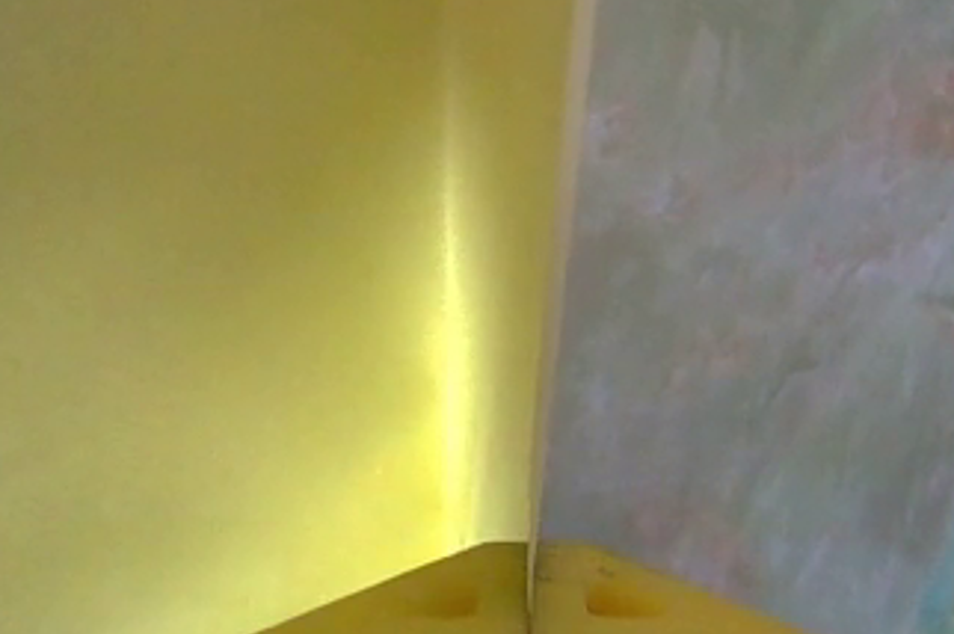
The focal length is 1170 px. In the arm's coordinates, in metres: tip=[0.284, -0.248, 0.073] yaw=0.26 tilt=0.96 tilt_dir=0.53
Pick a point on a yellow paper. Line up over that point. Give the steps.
Yellow paper: pixel (87, 99)
Going straight down, the gripper lands at: (101, 337)
Offset right in the image ≈ 0.001 m
Offset up in the image ≈ 0.028 m
Image right, in the arm's axes = (cos(yaw), sin(yaw)) = (cos(0.26), sin(0.26)) = (0.966, 0.257)
Image up, in the arm's axes = (-sin(yaw), cos(yaw)) = (-0.257, 0.966)
Move = offset right × image right + offset up × image up = 0.001 × (0.966, 0.257) + 0.028 × (-0.257, 0.966) = (-0.006, 0.027) m
Target = tip + move = (0.284, -0.248) + (-0.006, 0.027) = (0.278, -0.221) m
Distance to move = √((-0.006)² + 0.027²) = 0.028 m
Lined up before moving (within 0.02 m)? 0.028 ≥ 0.02, so no
